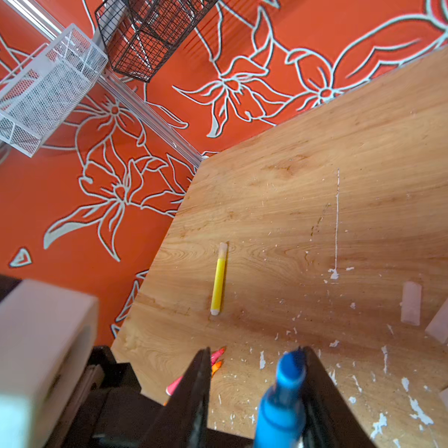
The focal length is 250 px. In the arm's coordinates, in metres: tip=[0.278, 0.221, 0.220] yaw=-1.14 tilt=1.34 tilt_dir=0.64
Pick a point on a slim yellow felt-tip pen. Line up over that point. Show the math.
Slim yellow felt-tip pen: pixel (224, 245)
Going straight down, the gripper lands at: (417, 427)
Error right in the image ≈ -0.237 m
Error up in the image ≈ 0.295 m
Image right, in the arm's axes = (cos(yaw), sin(yaw)) = (cos(-1.14), sin(-1.14)) = (0.418, -0.909)
Image up, in the arm's axes = (-sin(yaw), cos(yaw)) = (0.909, 0.418)
Move = error right × image right + error up × image up = -0.237 × (0.418, -0.909) + 0.295 × (0.909, 0.418) = (0.169, 0.339) m
Target = tip + move = (0.278, 0.221) + (0.169, 0.339) = (0.447, 0.560) m
Distance to move = √(0.169² + 0.339²) = 0.379 m
Lined up already (within 0.02 m)? 0.379 ≥ 0.02, so no
